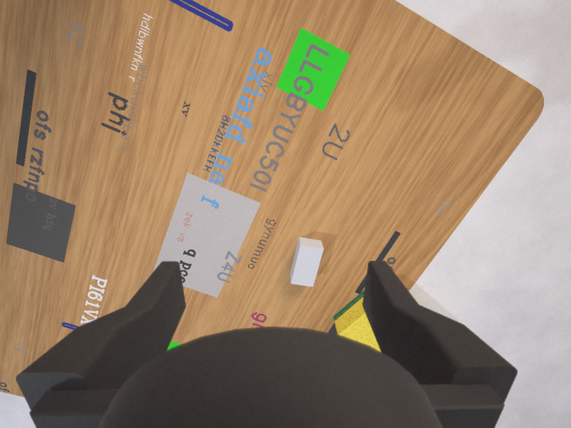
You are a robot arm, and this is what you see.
Which is further off, the surface at (176, 72) or the surface at (209, 188)? Answer: The surface at (209, 188)
Camera-to-block seen at (306, 261) range? Roughly is fine. Answer: ~26 cm
The surface at (41, 216) is how far from the camera? Roughly is fine. Answer: ~25 cm
Tell me the distance between the block seen at (306, 261) and the surface at (176, 72). Roughly is fine. Answer: ~18 cm
From the camera's viewpoint, is the surface at (312, 122) closer in than the surface at (388, 244)? (yes/no) Answer: Yes
I want to know how far the surface at (209, 188) is from the surface at (27, 231). Roughly is fine. Answer: ~17 cm
